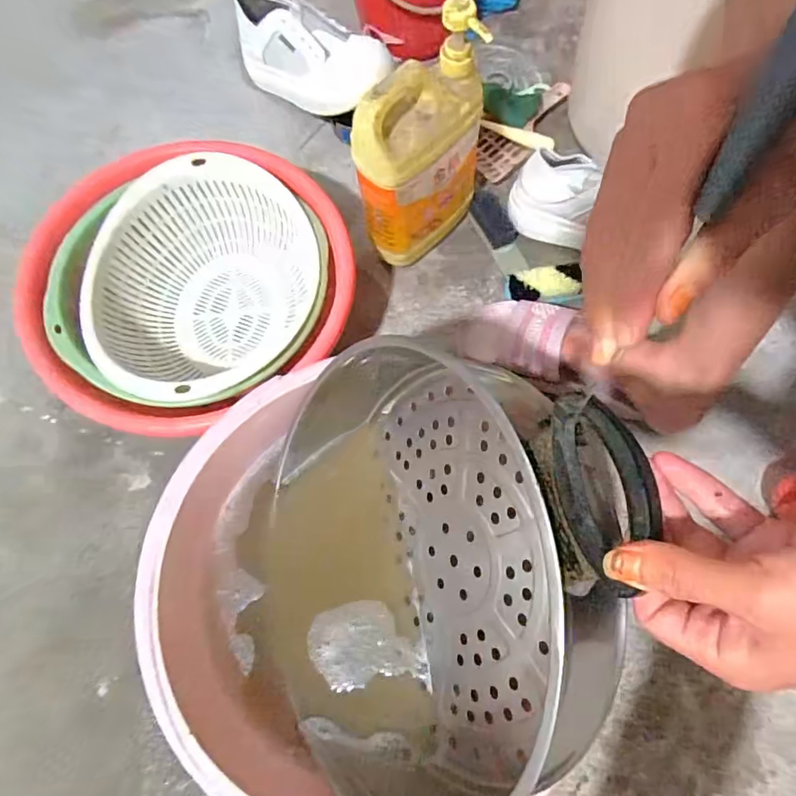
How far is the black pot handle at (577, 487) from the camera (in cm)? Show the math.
Opposite edges: (573, 394), (633, 596)
Actual span ≈ 10.0 cm
Apparent span = √((633 − 573)² + (596 − 394)²) = 211 px
Focal length ≈ 520 px
Distance = focal length × actual span ÷ apparent span = 520 × 10.0 ÷ 211 = 24.6 cm
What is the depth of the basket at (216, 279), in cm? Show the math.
Opposite edges: (201, 152), (201, 404)
Actual span ≈ 27.0 cm
Apparent span = 404 − 152 = 252 px
Distance = focal length × actual span ÷ apparent span = 520 × 27.0 ÷ 252 = 55.7 cm
